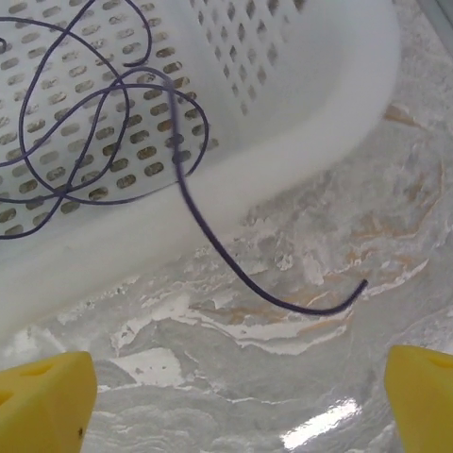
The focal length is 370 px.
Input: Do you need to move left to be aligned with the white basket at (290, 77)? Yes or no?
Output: No.
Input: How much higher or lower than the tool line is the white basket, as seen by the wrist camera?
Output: A correction of 64 millimeters up.
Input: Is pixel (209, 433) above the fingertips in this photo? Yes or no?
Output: No.
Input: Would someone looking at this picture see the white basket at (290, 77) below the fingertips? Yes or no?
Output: No.
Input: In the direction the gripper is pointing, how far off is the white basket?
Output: 74 millimeters in the pointing direction.
